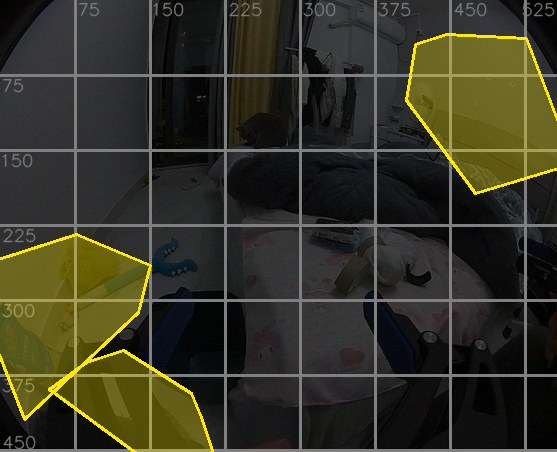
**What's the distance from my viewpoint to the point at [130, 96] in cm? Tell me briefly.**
Maybe 124.7 cm.

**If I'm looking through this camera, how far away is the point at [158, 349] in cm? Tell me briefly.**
Roughly 6.6 cm.

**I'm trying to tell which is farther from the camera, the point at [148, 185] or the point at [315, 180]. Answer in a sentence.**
The point at [148, 185] is further.

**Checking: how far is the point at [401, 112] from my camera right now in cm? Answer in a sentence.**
That's 206.2 cm.

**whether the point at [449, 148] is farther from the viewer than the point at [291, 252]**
Yep.

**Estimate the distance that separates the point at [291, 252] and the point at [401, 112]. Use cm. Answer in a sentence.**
That's roughly 276.2 cm.

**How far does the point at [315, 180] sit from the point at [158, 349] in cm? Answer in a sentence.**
That's roughly 45.6 cm.

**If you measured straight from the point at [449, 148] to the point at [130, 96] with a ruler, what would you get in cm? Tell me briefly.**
276.8 cm or so.

